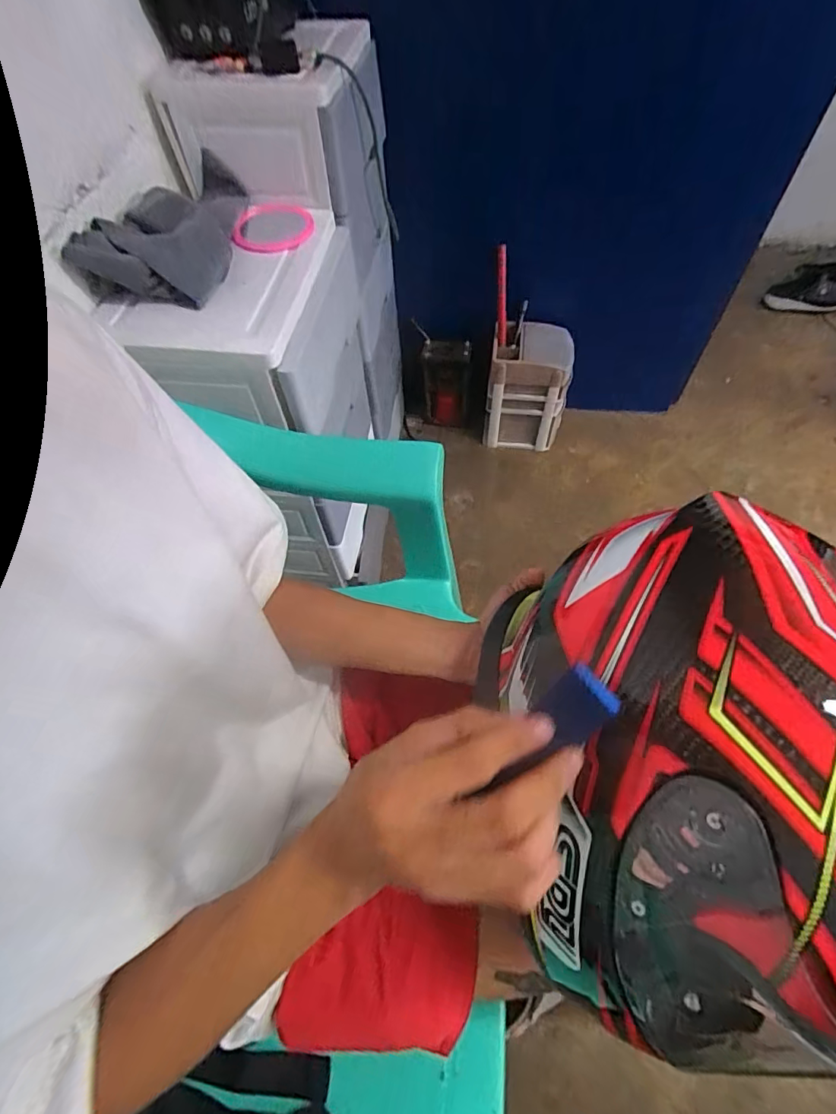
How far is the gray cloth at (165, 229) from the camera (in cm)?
66.6
